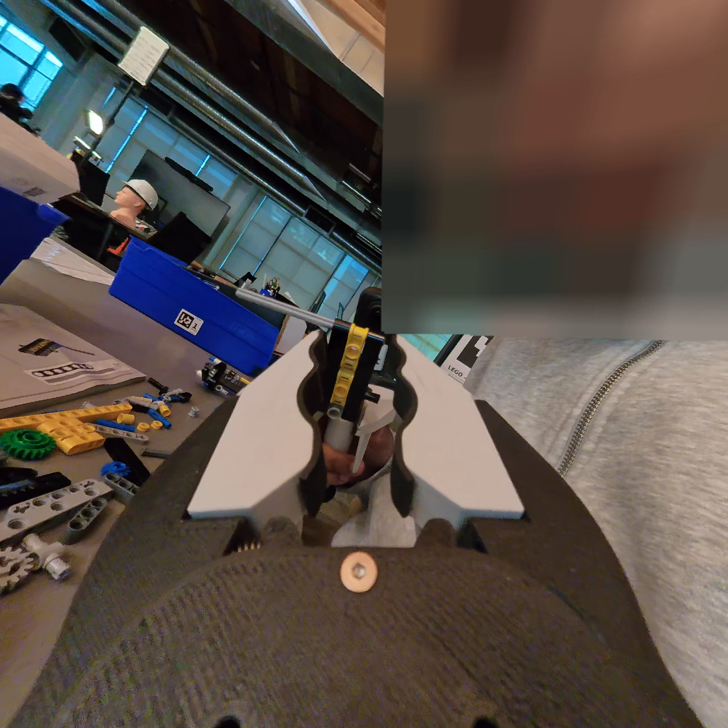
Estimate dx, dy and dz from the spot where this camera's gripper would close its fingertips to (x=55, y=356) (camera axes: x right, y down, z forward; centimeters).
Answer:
(-25.3, 0.8, 9.8)

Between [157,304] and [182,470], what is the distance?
1.842 feet

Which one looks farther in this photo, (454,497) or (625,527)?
(625,527)

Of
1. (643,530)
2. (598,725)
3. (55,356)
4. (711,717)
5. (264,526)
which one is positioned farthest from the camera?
(55,356)

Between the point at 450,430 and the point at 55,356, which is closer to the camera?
the point at 450,430

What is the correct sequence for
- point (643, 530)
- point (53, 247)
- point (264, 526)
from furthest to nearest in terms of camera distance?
point (53, 247)
point (643, 530)
point (264, 526)

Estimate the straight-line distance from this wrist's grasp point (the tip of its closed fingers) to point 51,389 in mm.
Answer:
229

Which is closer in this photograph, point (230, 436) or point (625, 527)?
point (230, 436)

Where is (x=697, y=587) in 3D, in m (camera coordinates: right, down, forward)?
(0.116, 0.078, 0.107)

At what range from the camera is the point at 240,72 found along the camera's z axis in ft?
13.139

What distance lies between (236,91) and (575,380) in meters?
5.556

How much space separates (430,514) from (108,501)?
18.8 centimetres

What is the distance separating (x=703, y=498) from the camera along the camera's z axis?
11.9cm

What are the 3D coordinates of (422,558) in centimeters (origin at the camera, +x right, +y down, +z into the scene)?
(1.0, 3.3, 5.2)

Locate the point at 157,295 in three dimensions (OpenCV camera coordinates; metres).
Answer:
(-0.349, -0.115, 0.518)

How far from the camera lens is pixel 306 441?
7.9 centimetres

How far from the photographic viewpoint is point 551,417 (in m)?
0.208

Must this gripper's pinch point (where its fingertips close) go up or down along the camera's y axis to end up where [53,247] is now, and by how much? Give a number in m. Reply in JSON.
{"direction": "up", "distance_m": 0.200}

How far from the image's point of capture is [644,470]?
14.3cm

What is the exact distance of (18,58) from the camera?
188.29 inches

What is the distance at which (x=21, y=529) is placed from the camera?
12.4cm

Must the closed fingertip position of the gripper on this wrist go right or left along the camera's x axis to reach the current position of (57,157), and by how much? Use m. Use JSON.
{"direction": "left", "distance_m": 0.252}

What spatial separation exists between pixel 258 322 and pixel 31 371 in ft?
1.090

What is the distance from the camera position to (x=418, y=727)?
0.120 feet

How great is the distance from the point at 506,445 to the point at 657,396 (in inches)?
5.41

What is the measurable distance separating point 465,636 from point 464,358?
854 millimetres

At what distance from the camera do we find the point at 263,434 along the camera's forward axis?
0.080m
